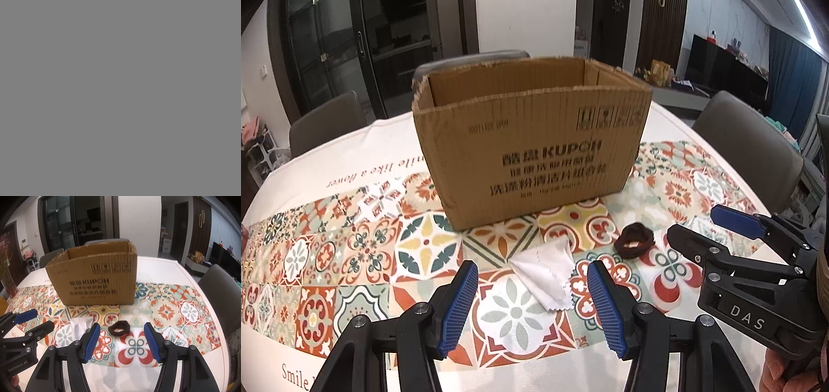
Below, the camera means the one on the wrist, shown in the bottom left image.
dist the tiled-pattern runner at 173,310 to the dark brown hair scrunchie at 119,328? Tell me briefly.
roughly 17 cm
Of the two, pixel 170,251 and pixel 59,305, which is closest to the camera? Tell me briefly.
Closer: pixel 59,305
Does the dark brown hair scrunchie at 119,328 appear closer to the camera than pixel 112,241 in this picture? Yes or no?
Yes
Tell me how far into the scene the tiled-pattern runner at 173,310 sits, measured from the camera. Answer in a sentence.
It's roughly 25 cm from the lens.
